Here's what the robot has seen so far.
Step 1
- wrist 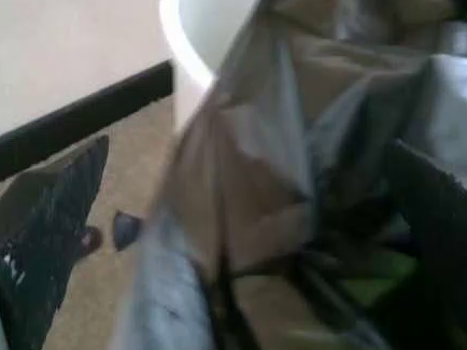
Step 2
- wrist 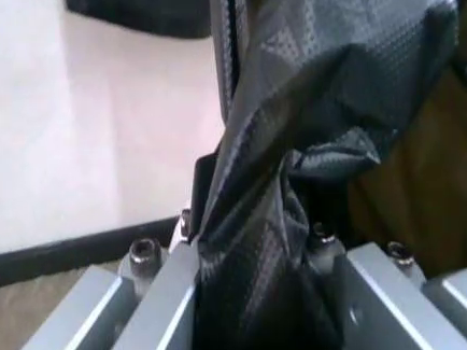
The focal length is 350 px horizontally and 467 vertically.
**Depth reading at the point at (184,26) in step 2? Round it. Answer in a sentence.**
Looking through the camera, the point at (184,26) in step 2 is about 29 cm away.

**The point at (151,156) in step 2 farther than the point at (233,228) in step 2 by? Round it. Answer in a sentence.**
The offset in depth of the point at (151,156) in step 2 relative to the point at (233,228) in step 2 is 41 cm.

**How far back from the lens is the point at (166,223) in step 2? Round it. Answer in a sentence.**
The distance between the lens and the point at (166,223) in step 2 is 59 cm.

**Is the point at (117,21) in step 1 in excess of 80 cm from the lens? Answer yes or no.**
no

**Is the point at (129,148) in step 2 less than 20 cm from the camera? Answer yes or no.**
no

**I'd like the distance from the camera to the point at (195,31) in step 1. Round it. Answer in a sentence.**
The range from the camera to the point at (195,31) in step 1 is 30 cm.

